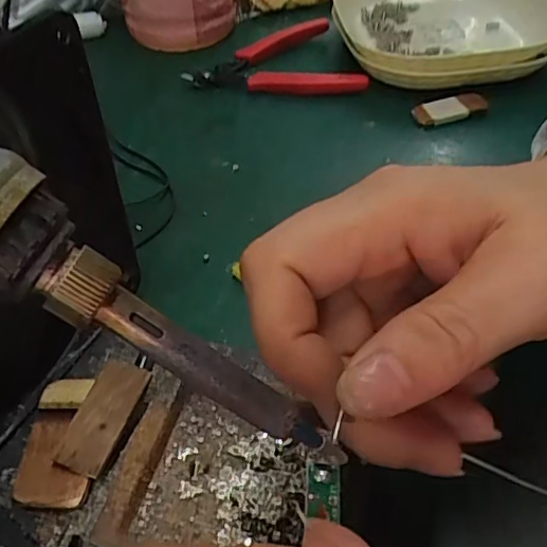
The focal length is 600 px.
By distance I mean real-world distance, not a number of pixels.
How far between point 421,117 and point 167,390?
0.766ft

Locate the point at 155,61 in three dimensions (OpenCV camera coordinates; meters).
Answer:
(-0.085, -0.151, 0.430)

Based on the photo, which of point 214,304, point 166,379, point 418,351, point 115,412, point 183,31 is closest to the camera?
point 418,351

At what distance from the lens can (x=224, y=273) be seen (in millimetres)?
281

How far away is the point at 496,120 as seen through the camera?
372mm

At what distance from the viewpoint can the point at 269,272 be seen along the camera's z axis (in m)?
0.142

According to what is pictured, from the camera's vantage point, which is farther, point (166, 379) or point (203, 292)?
point (203, 292)

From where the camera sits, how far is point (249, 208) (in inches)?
12.46

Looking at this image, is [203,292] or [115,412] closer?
[115,412]

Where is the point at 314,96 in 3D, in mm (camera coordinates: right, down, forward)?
(27, -115, 392)

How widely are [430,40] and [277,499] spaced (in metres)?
0.341

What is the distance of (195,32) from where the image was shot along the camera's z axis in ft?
1.384

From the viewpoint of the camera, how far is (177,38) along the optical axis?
0.425 metres

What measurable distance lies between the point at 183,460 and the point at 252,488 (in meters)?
0.029

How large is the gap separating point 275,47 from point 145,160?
145 mm

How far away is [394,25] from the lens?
0.432 metres

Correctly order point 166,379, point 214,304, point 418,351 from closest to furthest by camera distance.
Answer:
point 418,351, point 166,379, point 214,304

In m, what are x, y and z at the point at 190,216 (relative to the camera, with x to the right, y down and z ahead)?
(-0.042, -0.029, 0.307)

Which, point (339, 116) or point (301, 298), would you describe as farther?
point (339, 116)

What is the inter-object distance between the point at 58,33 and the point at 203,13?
0.264 meters

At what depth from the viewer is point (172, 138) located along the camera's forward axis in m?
0.359

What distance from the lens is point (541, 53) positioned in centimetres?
37.7
